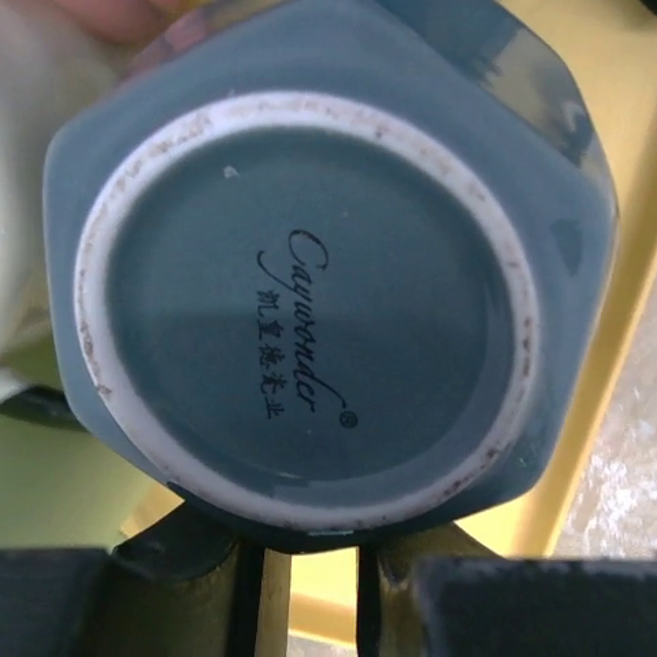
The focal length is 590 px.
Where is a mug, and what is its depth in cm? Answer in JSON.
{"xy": [330, 197], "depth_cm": 6.1}
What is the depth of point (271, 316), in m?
0.068
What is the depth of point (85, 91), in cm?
10.8
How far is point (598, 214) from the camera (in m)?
0.065
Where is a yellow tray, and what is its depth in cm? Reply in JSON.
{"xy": [649, 71], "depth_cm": 14.0}
